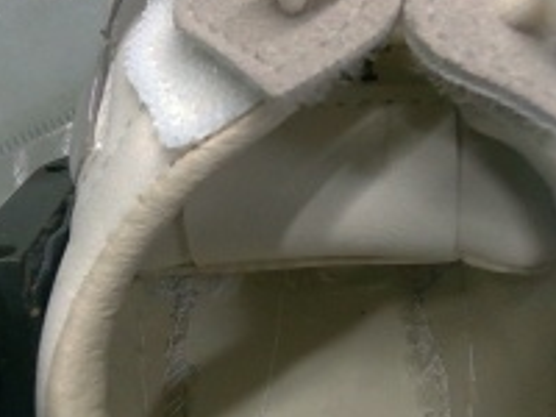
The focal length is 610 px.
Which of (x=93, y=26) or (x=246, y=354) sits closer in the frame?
(x=246, y=354)

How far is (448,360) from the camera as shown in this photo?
0.086 m

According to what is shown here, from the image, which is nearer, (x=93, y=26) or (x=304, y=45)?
(x=304, y=45)

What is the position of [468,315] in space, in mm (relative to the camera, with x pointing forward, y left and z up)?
(85, -27, -15)

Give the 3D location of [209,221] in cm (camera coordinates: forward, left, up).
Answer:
(6.9, 0.8, -0.1)

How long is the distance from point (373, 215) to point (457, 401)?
0.112ft

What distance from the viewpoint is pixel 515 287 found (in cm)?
7.8

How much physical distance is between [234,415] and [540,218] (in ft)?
0.164

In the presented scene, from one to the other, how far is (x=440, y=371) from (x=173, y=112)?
2.11 inches

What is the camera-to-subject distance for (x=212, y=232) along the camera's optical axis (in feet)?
0.228

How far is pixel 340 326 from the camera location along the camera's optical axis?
0.090 m

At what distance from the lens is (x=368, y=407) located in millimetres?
88

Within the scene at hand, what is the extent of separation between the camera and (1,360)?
0.240 feet

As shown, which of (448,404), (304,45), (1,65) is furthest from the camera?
(1,65)

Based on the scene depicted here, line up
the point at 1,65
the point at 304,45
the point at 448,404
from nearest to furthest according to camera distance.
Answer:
1. the point at 304,45
2. the point at 448,404
3. the point at 1,65

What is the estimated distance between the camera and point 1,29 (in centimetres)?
18.5

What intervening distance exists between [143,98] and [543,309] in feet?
0.177

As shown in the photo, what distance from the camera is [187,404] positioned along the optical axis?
0.087 meters

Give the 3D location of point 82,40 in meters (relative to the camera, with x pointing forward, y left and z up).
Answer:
(0.186, 0.061, 0.052)

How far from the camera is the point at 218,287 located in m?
0.090

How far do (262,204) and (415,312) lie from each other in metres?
0.034

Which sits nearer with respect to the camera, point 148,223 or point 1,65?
point 148,223

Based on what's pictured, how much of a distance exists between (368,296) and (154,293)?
32 mm
